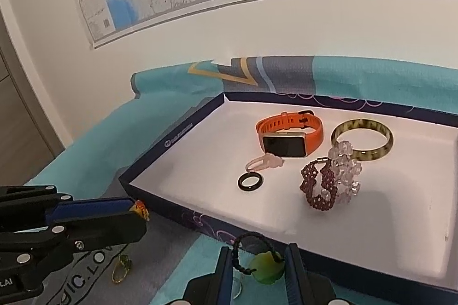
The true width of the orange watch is 6.1 centimeters.
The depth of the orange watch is 26.1 centimeters.
